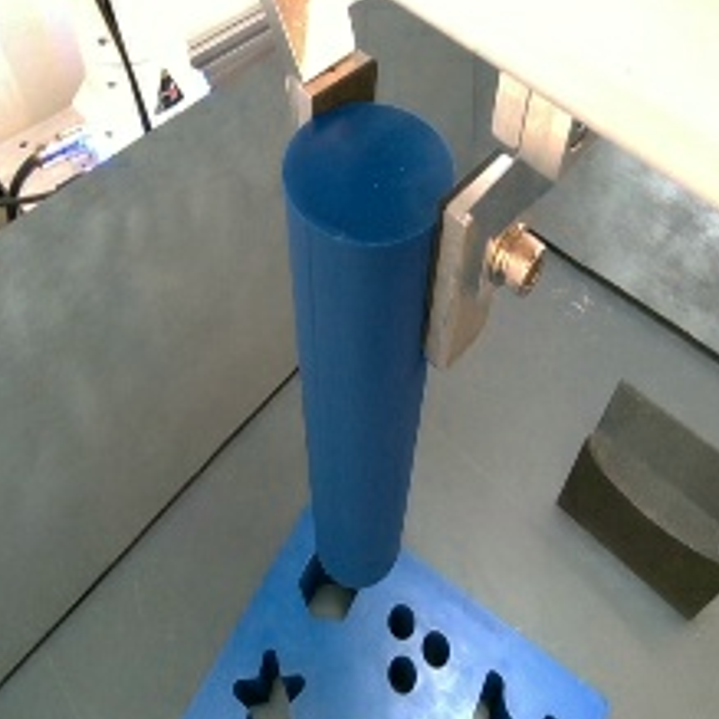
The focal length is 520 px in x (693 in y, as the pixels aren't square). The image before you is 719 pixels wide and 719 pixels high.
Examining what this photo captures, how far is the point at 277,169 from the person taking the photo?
0.508 meters

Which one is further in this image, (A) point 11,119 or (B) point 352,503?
(A) point 11,119

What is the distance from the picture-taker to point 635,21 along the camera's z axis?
0.213 feet

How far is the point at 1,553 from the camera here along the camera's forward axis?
370 mm

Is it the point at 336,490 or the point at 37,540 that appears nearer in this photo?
the point at 336,490

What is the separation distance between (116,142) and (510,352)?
453mm

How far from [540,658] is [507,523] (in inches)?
4.42

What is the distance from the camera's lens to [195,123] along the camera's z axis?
18.27 inches

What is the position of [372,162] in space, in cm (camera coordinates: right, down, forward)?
(0.3, -3.7, 13.0)

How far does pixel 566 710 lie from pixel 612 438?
0.715ft

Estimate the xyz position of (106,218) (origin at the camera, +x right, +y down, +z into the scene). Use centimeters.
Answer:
(-20.6, -8.6, 41.9)

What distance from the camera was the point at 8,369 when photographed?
1.236 ft

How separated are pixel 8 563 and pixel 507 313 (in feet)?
1.599

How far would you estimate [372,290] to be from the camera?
12.1 cm

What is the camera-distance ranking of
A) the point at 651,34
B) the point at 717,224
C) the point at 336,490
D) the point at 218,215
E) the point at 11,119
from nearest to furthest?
the point at 651,34 < the point at 336,490 < the point at 218,215 < the point at 717,224 < the point at 11,119

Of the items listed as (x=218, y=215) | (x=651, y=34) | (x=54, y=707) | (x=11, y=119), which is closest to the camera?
(x=651, y=34)

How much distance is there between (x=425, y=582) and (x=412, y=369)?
0.249m

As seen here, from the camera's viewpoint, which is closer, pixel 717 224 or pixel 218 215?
pixel 218 215

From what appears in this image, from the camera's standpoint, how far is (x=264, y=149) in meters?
0.500

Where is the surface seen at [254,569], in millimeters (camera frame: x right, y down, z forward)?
(-86, 130, 419)

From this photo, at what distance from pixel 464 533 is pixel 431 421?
0.090 metres

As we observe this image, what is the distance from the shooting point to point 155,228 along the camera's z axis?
441 mm

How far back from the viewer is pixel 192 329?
45.7cm
